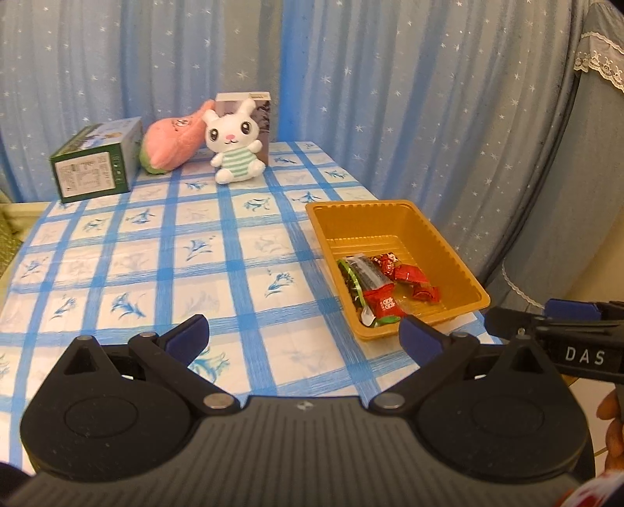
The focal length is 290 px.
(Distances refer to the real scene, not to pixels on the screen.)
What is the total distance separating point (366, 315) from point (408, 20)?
85.7 centimetres

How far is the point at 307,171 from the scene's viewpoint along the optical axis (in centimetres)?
73.7

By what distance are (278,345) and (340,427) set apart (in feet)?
1.033

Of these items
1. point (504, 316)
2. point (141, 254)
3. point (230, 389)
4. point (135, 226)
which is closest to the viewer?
point (504, 316)

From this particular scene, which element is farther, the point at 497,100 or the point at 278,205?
the point at 497,100

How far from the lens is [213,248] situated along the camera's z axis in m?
0.479

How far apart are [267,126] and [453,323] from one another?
0.594 metres

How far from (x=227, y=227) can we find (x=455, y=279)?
1.319ft

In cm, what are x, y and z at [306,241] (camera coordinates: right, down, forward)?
(0.3, -0.9, 51.8)

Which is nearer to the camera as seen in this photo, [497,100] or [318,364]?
[318,364]

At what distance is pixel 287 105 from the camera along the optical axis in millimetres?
861

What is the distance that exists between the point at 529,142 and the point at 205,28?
50.28 inches

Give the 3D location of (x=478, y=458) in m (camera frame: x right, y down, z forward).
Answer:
(0.033, 0.040, 0.037)

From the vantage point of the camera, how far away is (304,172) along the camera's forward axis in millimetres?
730

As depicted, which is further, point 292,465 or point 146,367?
point 146,367

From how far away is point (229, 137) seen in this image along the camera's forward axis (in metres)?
0.594

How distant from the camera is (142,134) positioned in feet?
2.346

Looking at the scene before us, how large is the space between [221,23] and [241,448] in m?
0.927

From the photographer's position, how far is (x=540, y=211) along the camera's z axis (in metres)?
0.902

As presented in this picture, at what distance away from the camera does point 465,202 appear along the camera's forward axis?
3.803 feet

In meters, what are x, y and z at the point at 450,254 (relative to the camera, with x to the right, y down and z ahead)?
(0.231, 0.011, 0.423)

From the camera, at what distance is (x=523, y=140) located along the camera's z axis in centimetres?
89.5

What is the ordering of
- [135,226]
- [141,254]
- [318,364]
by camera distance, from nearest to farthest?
[318,364]
[141,254]
[135,226]
